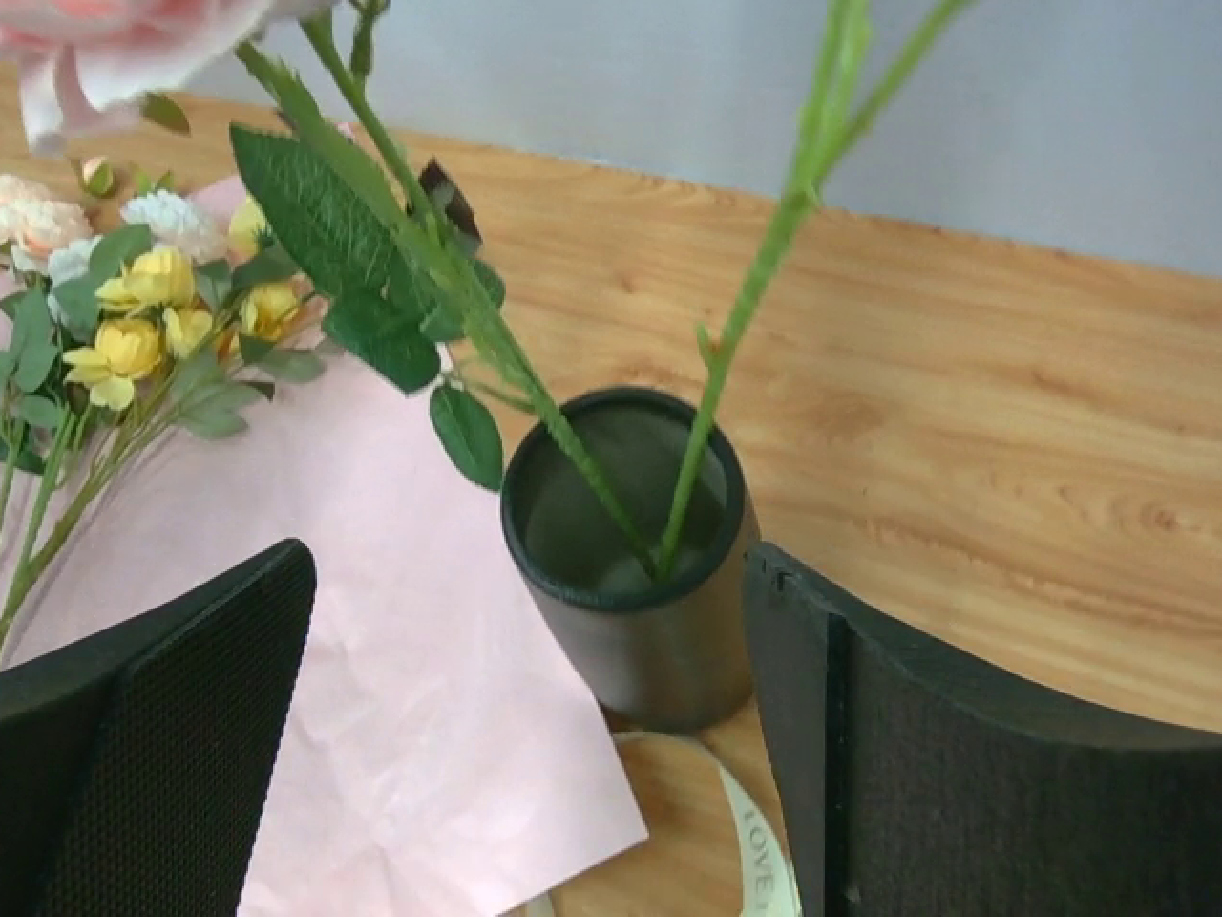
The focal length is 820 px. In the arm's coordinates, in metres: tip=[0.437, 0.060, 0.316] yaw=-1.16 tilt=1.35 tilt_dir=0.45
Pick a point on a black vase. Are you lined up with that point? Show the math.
Black vase: pixel (648, 635)
Spot straight below the gripper: (642, 764)
Error right in the image ≈ 0.015 m
Error up in the image ≈ 0.013 m
Image right, in the arm's axes = (cos(yaw), sin(yaw)) = (cos(-1.16), sin(-1.16)) = (0.399, -0.917)
Image up, in the arm's axes = (-sin(yaw), cos(yaw)) = (0.917, 0.399)
Move = error right × image right + error up × image up = 0.015 × (0.399, -0.917) + 0.013 × (0.917, 0.399) = (0.018, -0.009) m
Goal = tip + move = (0.437, 0.060) + (0.018, -0.009) = (0.455, 0.051) m
Distance to move = √(0.018² + (-0.009)²) = 0.02012 m
Lined up (within 0.02 m)? 0.02012 ≥ 0.02, so no
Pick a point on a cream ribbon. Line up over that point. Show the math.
Cream ribbon: pixel (766, 868)
Spot straight below the gripper: (642, 764)
Error right in the image ≈ 0.054 m
Error up in the image ≈ -0.046 m
Image right, in the arm's axes = (cos(yaw), sin(yaw)) = (cos(-1.16), sin(-1.16)) = (0.399, -0.917)
Image up, in the arm's axes = (-sin(yaw), cos(yaw)) = (0.917, 0.399)
Move = error right × image right + error up × image up = 0.054 × (0.399, -0.917) + (-0.046) × (0.917, 0.399) = (-0.021, -0.068) m
Goal = tip + move = (0.437, 0.060) + (-0.021, -0.068) = (0.416, -0.008) m
Distance to move = √((-0.021)² + (-0.068)²) = 0.071 m
Lined up before the move (within 0.02 m)? 0.071 ≥ 0.02, so no
